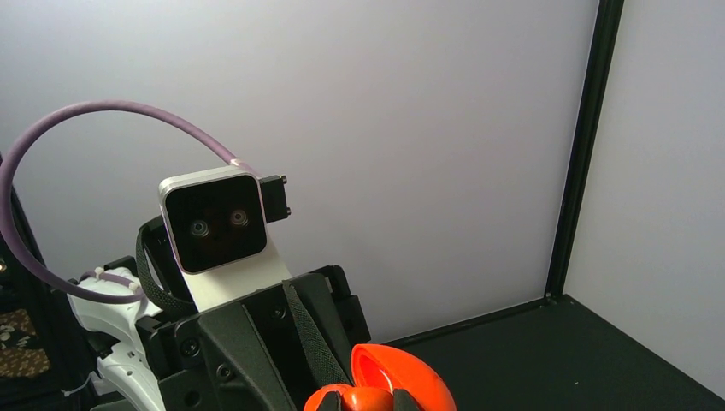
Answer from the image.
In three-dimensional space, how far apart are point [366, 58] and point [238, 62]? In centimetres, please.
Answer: Approx. 20.4cm
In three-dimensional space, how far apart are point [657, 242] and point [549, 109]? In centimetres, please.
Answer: Approx. 33.0cm
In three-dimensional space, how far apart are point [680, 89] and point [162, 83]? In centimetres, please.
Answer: Approx. 84.1cm
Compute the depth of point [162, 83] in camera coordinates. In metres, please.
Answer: Approx. 0.528m
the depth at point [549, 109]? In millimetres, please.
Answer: Approx. 766mm
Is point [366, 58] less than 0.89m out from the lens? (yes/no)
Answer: Yes
